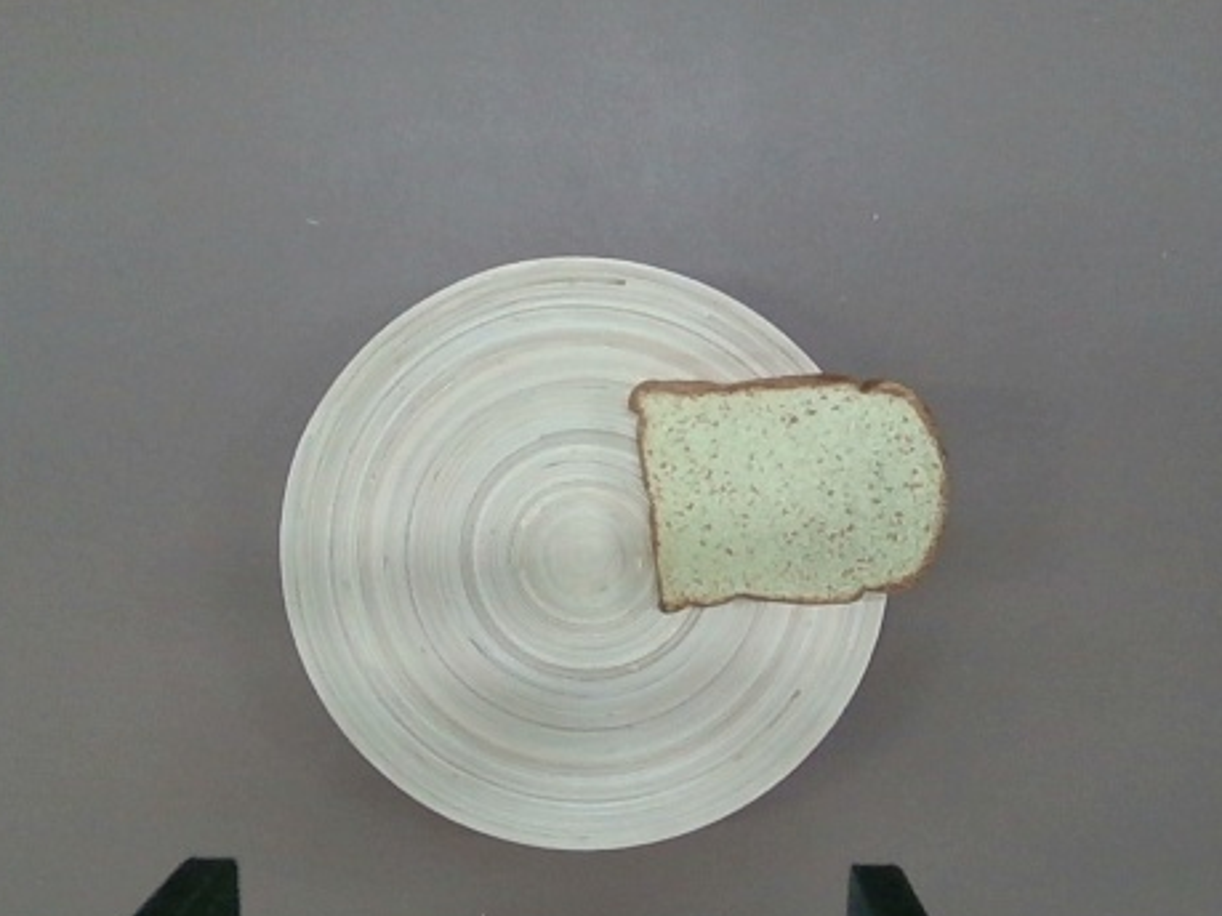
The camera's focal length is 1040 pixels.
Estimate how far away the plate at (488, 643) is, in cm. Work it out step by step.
Physical span ≈ 29.5 cm
Edges: (490, 273), (650, 839)
Span in pixels = sqrt((650 - 490)^2 + (839 - 273)^2) = 588 px
Distance from the camera = focal length * physical span / span in pixels = 1040 * 29.5 / 588 = 52.2 cm
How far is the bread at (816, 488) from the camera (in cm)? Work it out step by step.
Physical span ≈ 13.8 cm
Edges: (649, 497), (945, 482)
Span in pixels = sqrt((945 - 649)^2 + (497 - 482)^2) = 296 px
Distance from the camera = focal length * physical span / span in pixels = 1040 * 13.8 / 296 = 48.5 cm
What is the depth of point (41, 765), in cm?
56.0
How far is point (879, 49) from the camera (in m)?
0.493
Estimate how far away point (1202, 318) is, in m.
0.513
